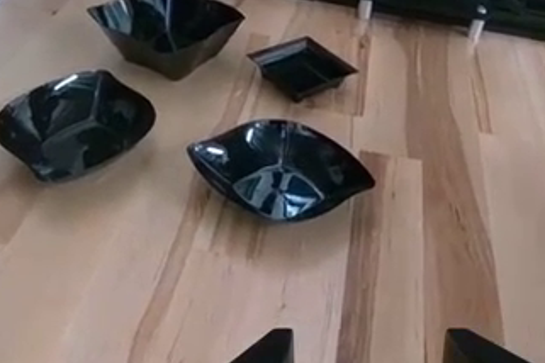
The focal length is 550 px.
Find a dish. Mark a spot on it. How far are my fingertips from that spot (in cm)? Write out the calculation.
Where the fingertips would meet: at (376, 348), depth ≈ 10.9 cm
Dish: at (82, 117), depth ≈ 35.6 cm
Forward = object depth - fingertip depth = 35.6 - 10.9 = 24.7 cm
Right of the fingertips ≈ -16.7 cm
Down from the fingertips ≈ -10.7 cm
Straight-line distance = √(forward² + right² + down²) = √(24.7² + (-16.7)² + (-10.7)²) = 31.7 cm
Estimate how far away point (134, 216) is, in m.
0.319
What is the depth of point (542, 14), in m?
0.540
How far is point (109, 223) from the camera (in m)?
0.313
